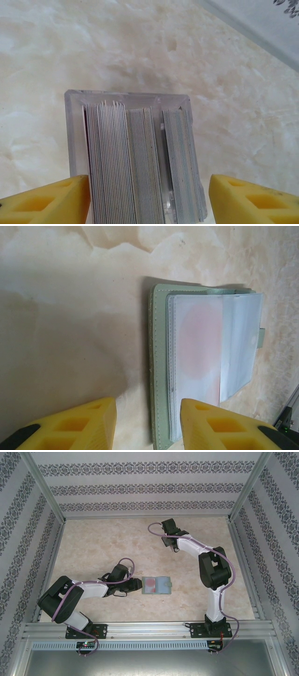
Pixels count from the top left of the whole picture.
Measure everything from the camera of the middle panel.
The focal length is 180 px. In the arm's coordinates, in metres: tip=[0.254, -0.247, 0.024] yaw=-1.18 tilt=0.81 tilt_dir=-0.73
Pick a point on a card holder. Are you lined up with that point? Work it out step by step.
Card holder: at (205, 366)
Spot straight below the gripper: (131, 397)
Offset right in the image ~ 0.057 m
Offset up in the image ~ 0.011 m
Image right, in the arm's axes = (cos(yaw), sin(yaw)) = (cos(-1.18), sin(-1.18)) = (0.381, -0.925)
Image up, in the arm's axes = (-sin(yaw), cos(yaw)) = (0.925, 0.381)
Move = offset right * image right + offset up * image up = 0.057 * (0.381, -0.925) + 0.011 * (0.925, 0.381) = (0.032, -0.049) m
Target = tip + move = (0.254, -0.247) + (0.032, -0.049) = (0.286, -0.296) m
Length of the move = sqrt(0.032**2 + (-0.049)**2) = 0.059 m
Lined up (within 0.02 m)? 0.059 >= 0.02, so no
